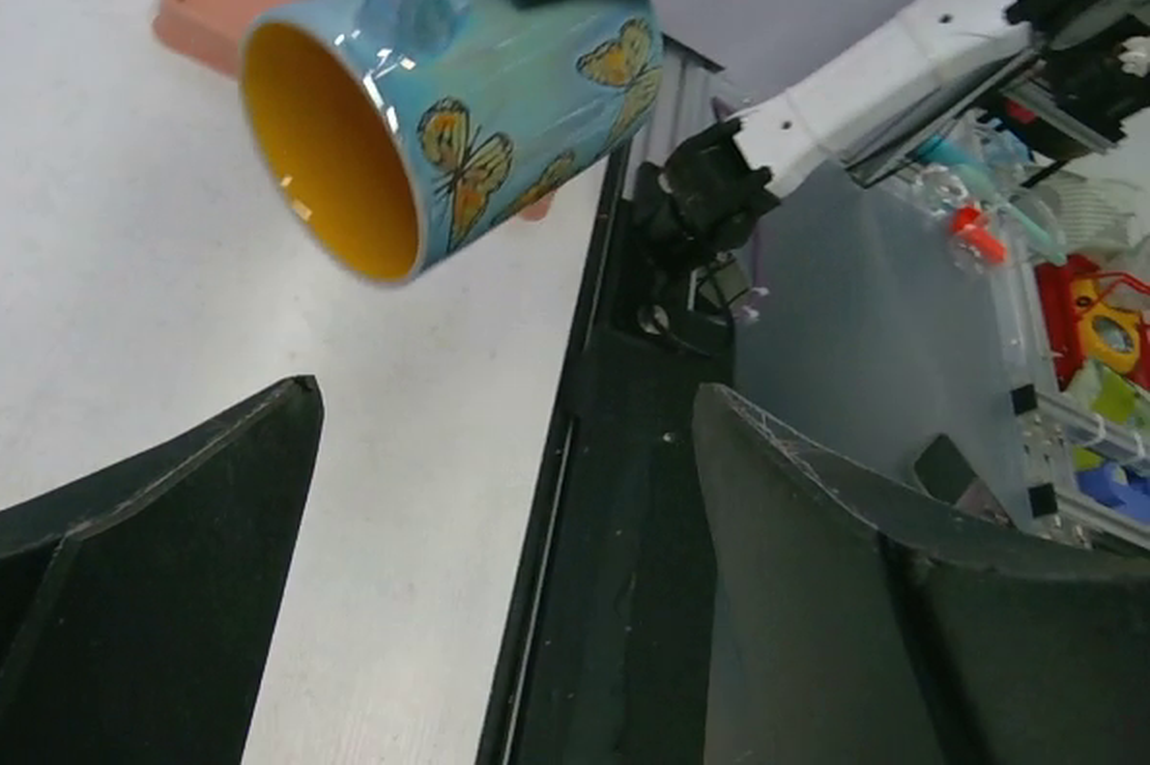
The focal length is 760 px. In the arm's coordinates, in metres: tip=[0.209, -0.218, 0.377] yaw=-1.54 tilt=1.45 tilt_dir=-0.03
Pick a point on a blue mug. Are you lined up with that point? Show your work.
Blue mug: at (422, 107)
Going straight down, the gripper lands at: (266, 639)
Gap right in the image ≈ -0.023 m (as if seen from straight overhead; perspective puts the point's pixel right of the landing spot)
Gap up in the image ≈ 0.073 m
Image right, in the arm's axes = (cos(yaw), sin(yaw)) = (cos(-1.54), sin(-1.54)) = (0.031, -1.000)
Image up, in the arm's axes = (-sin(yaw), cos(yaw)) = (1.000, 0.031)
Move = gap right · image right + gap up · image up = -0.023 · (0.031, -1.000) + 0.073 · (1.000, 0.031) = (0.072, 0.025) m
New position = tip + move = (0.209, -0.218) + (0.072, 0.025) = (0.281, -0.193) m
Distance to move = √(0.072² + 0.025²) = 0.076 m
Lined up (within 0.02 m)? 0.076 ≥ 0.02, so no
